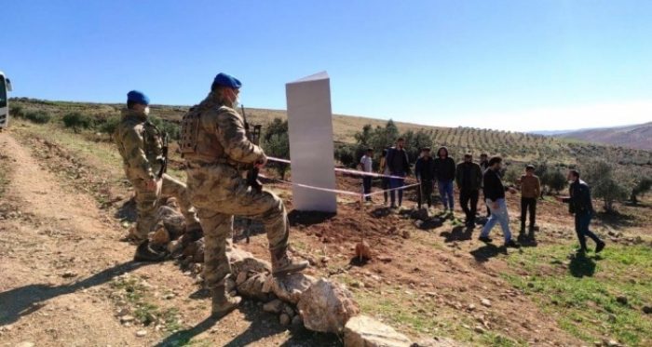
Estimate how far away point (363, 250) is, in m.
5.812
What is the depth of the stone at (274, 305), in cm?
380.3
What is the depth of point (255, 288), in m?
4.090
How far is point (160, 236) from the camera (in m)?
5.512
